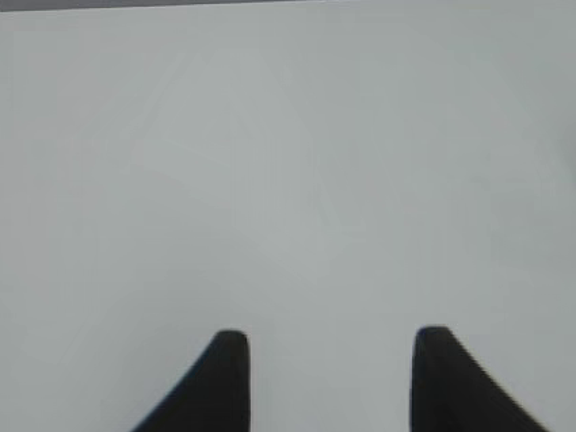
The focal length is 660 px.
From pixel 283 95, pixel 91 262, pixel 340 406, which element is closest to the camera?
pixel 340 406

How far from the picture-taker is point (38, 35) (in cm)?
65.5

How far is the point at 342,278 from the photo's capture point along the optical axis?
0.438m

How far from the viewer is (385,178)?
1.645 ft

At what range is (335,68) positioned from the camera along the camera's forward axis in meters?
0.603

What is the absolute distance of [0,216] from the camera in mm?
489

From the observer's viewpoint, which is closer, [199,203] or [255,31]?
[199,203]

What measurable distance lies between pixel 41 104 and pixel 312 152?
240 millimetres

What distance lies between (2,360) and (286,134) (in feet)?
0.857

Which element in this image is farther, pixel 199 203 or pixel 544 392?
pixel 199 203

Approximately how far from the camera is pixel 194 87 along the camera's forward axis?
1.936 ft

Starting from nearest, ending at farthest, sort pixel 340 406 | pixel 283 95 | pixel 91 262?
pixel 340 406, pixel 91 262, pixel 283 95

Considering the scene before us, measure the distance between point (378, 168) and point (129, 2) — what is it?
40.7 centimetres

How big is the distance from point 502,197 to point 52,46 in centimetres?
43.8

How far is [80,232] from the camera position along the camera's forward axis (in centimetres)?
47.5

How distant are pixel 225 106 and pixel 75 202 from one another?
0.151 meters

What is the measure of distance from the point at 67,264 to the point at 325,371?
0.189 m

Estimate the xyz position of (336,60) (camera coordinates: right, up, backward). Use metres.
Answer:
(0.045, 0.145, -0.612)

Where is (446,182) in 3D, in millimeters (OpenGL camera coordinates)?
(120, 26, -497)

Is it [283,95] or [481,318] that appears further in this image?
[283,95]

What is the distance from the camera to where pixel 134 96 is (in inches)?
22.90

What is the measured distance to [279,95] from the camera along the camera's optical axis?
577mm

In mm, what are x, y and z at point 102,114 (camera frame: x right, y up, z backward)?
(-156, 86, -567)
